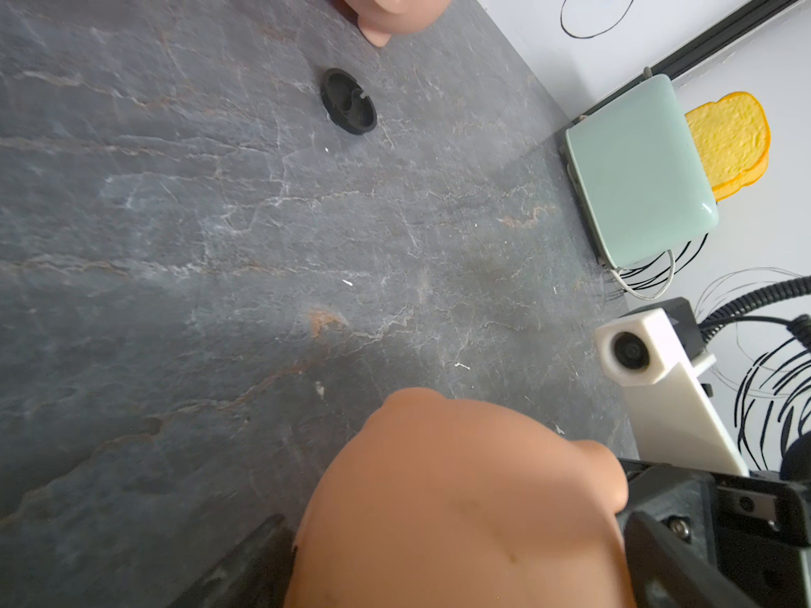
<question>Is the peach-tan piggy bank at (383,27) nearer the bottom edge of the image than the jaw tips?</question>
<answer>no</answer>
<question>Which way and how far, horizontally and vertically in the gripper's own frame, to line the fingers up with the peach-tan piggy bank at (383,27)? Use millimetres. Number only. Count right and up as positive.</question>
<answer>-47, 144</answer>
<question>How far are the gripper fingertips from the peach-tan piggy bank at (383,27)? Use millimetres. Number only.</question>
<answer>272</answer>
